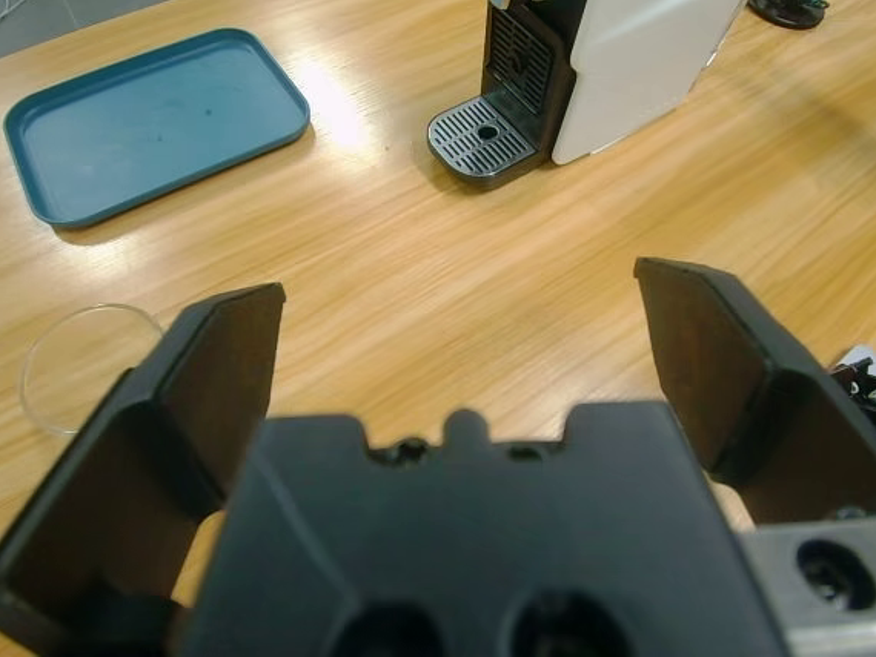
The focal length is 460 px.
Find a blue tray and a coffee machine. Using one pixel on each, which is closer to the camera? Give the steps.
Blue tray: pixel (151, 123), depth ~ 41.6 cm
Coffee machine: pixel (612, 13), depth ~ 30.1 cm
Depths: 30.1 < 41.6
Answer: coffee machine
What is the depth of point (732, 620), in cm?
3.8
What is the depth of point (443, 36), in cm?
50.2
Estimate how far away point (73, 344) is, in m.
0.327
